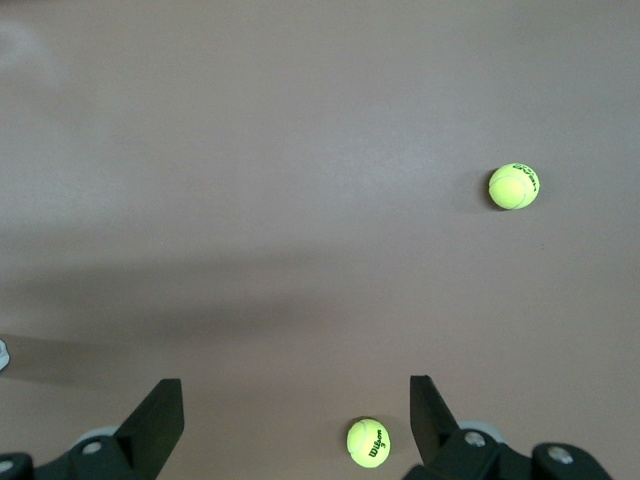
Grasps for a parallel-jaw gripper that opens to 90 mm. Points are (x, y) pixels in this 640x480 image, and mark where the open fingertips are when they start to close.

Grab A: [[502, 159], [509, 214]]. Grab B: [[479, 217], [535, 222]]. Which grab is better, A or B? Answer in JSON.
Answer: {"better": "A", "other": "misses"}

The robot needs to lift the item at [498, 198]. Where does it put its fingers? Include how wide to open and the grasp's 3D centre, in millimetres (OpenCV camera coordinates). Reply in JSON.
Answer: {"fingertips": [[510, 157], [511, 214]], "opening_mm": 84, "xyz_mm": [280, -82, 572]}

